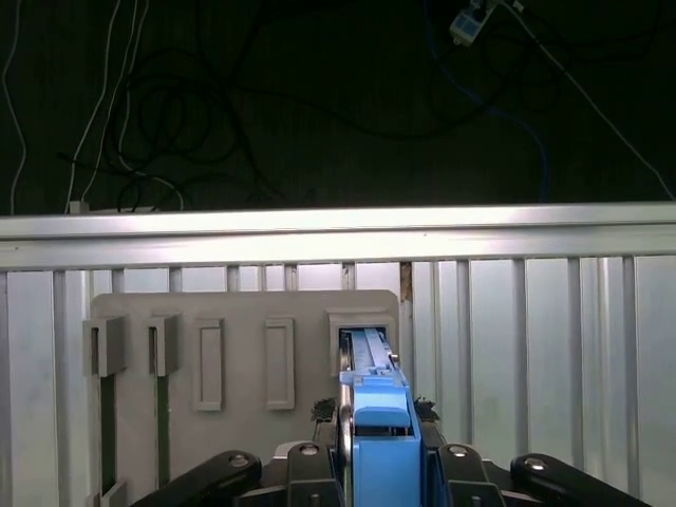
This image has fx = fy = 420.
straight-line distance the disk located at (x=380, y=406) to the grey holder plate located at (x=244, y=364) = 0.17 m
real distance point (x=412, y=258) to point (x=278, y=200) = 0.85 m
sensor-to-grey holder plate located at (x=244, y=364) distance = 0.28 m
